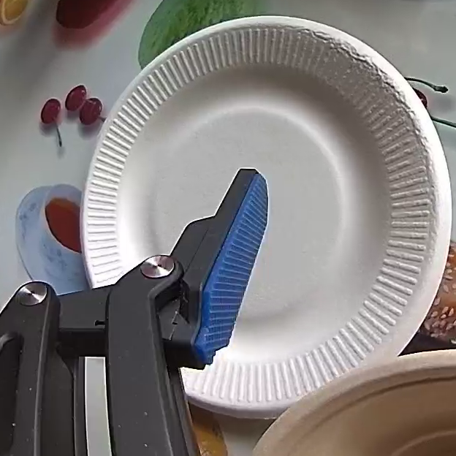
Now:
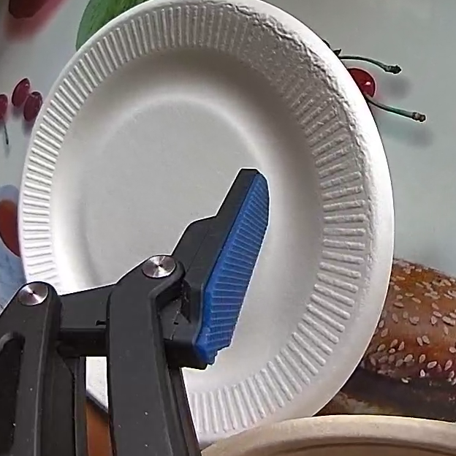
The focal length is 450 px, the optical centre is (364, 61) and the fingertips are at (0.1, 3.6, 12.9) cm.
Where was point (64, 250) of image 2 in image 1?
[132, 246]
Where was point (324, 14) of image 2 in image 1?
[379, 41]
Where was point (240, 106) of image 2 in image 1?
[314, 115]
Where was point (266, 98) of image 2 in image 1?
[339, 108]
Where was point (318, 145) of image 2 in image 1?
[388, 146]
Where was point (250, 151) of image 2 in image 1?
[324, 153]
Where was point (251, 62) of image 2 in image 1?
[326, 79]
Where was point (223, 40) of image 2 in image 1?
[300, 59]
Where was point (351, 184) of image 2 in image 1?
[417, 176]
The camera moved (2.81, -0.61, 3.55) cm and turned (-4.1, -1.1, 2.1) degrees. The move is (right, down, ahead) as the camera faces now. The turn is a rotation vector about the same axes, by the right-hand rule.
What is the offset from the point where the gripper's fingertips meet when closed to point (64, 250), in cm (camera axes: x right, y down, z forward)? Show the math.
Match in image 1: (132, 246)
Lens distortion: too large to triangulate
Depth ~ 15.5 cm
Right of the camera ~ -13.4 cm
Down from the camera ~ 8.4 cm
From the fingertips = (right, down, depth) - fingertips = (-13.4, 8.4, 15.5) - (0.1, 3.6, 12.9) = (-13.5, 4.8, 2.6) cm
Would the fingertips close on that exact spot? no
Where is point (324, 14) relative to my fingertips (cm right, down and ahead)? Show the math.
Match in image 1: (379, 41)
Lens distortion: small
Without the rotation = (379, 41) rotated by (4.1, 1.1, -2.1) degrees = (386, 8)
Disparity in x = 386 - 324 = 62 px
Pixels from centre = 386 - 364 = 22 px
Depth = (focal length * move right - pixels from centre * move ahead) / disparity = (450 * 2.81 - 22 * 3.55) / 62 = (1264.5 - 78.1) / 62 = 1186.4 / 62 = 19.1 cm
Right of the camera = (x - centre x) * depth / focal length = (324 - 364) * 19.1 / 450 = -1.7 cm
Down from the camera = (y - centre y) * depth / focal length = (14 - 61) * 19.1 / 450 = -2.0 cm
From the fingertips = (right, down, depth) - fingertips = (-1.7, -2.0, 19.1) - (0.1, 3.6, 12.9) = (-1.8, -5.6, 6.2) cm
Would the fingertips close on that exact spot? no
